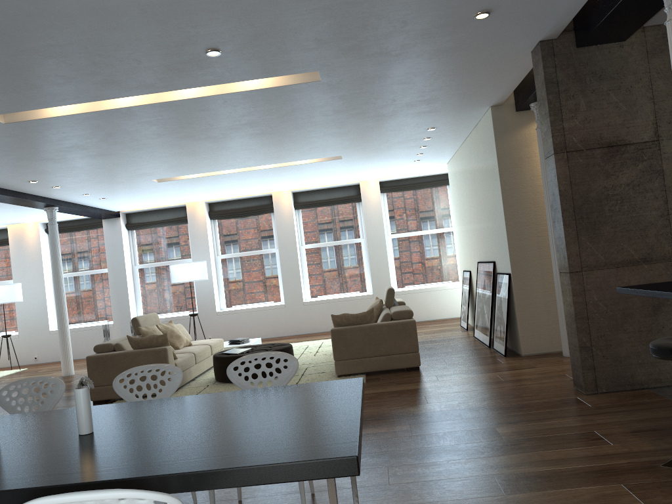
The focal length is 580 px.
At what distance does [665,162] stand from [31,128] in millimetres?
5810

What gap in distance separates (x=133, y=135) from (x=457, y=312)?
25.1 feet

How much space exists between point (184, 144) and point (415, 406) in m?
4.16

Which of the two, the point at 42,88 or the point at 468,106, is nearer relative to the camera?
the point at 42,88

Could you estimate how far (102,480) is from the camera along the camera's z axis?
1.76m

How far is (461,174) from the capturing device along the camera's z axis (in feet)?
31.4

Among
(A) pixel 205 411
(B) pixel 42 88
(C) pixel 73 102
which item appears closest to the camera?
(A) pixel 205 411

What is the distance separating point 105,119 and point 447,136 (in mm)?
4743

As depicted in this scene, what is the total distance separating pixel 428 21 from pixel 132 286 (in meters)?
10.0

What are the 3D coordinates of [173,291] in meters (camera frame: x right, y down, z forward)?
(-3.51, 0.86, 12.58)

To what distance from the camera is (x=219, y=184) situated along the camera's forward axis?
10.3 m

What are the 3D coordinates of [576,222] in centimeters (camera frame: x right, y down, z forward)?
(201, -24, 487)

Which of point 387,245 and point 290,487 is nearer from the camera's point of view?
point 290,487

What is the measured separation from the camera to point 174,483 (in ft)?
5.71

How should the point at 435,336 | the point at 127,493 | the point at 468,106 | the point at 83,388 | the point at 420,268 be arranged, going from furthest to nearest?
1. the point at 420,268
2. the point at 435,336
3. the point at 468,106
4. the point at 83,388
5. the point at 127,493

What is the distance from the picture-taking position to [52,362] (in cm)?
1237

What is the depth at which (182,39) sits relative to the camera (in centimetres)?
406

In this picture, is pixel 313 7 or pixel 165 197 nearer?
pixel 313 7

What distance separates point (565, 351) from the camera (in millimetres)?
6543

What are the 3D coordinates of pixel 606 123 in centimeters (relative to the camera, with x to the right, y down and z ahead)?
(227, -108, 487)

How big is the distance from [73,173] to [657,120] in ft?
23.0

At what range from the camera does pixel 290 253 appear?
39.7 ft

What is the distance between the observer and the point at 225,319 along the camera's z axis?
1216 centimetres
